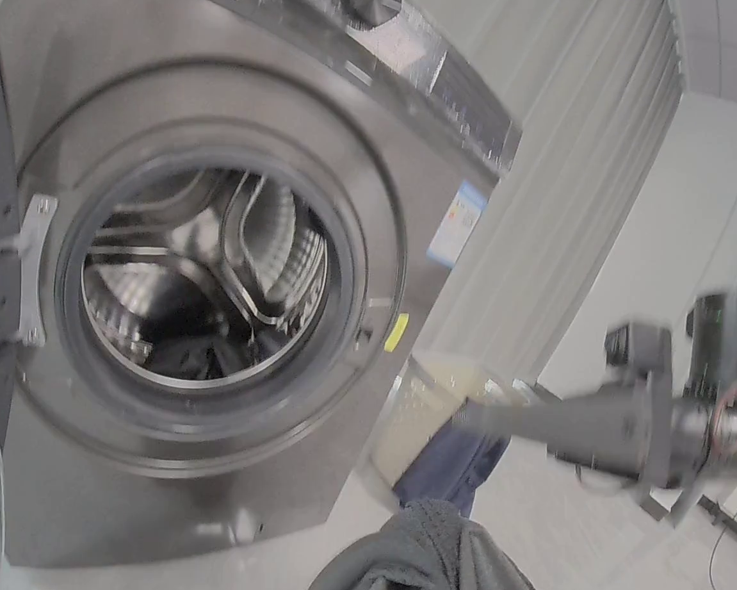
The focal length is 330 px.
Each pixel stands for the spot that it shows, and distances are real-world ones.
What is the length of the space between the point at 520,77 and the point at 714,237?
1.965 m

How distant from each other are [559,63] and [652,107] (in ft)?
4.165

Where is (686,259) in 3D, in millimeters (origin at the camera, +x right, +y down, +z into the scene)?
(2196, -350, 1686)

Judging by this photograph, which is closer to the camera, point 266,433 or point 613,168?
point 266,433

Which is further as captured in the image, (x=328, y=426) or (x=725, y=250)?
(x=725, y=250)

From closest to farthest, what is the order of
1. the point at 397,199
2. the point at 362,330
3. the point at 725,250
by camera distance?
the point at 397,199
the point at 362,330
the point at 725,250

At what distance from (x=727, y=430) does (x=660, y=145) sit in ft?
9.800

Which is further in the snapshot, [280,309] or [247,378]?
[280,309]

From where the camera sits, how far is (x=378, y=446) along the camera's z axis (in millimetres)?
877

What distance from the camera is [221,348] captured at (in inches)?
19.38

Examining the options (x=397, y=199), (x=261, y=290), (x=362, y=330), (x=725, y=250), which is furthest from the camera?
(x=725, y=250)

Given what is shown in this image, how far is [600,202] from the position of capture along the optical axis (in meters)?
1.708

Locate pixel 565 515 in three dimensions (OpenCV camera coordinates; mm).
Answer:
(702, 811, 909)

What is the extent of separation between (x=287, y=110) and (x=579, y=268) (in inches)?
85.93

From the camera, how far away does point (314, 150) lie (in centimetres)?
33.0

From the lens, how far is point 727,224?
149.3 cm

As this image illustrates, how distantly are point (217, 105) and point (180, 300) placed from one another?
432mm

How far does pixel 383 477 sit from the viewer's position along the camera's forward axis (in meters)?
0.841

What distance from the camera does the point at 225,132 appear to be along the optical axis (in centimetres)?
28.5

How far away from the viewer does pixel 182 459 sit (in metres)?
0.378

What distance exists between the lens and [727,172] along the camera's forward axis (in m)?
1.503

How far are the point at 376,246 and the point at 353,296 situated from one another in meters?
0.068

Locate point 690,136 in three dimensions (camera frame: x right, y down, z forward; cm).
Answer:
(236.3, -136.9, 171.2)
